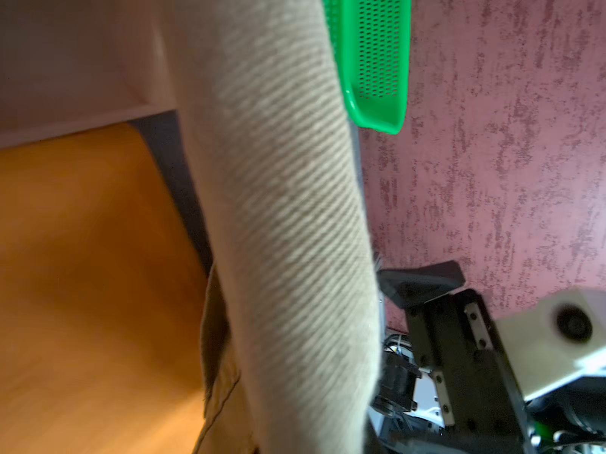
1. Tell which is farther away: the green basket or the spot at pixel <161, 271>.
the green basket
